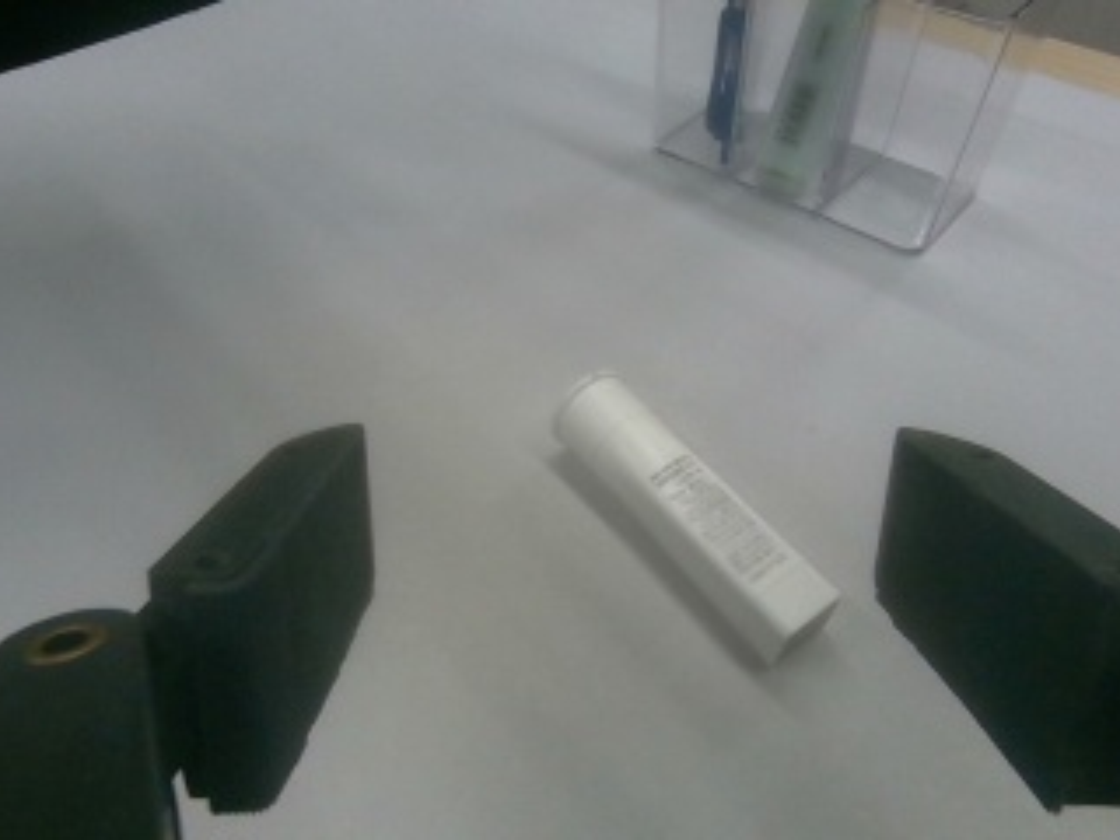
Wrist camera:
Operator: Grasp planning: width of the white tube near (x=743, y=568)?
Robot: approximately 0.022 m
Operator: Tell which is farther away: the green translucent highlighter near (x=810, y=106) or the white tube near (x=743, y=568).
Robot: the green translucent highlighter
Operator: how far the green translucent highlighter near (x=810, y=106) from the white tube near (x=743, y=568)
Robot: approximately 0.181 m
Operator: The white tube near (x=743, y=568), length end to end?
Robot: approximately 0.087 m
